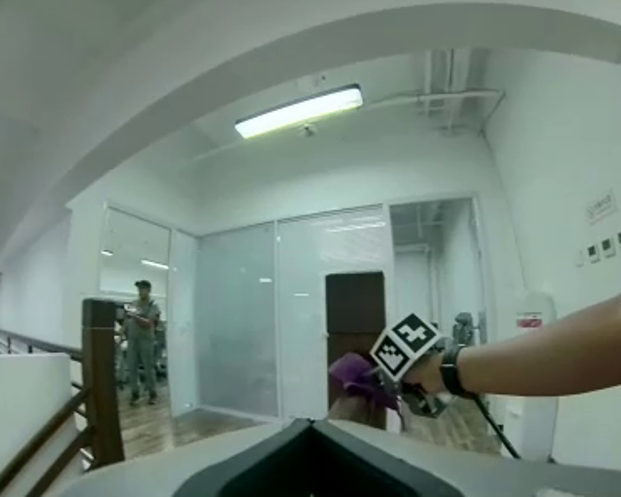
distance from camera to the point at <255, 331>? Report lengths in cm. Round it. roughly 277 centimetres
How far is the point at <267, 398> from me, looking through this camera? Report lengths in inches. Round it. roughly 99 inches
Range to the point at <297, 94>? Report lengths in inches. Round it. roughly 100 inches
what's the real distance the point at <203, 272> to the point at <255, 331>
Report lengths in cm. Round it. roughly 113 centimetres
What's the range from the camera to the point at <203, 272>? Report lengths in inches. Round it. roughly 127 inches
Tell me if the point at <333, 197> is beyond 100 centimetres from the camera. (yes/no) yes
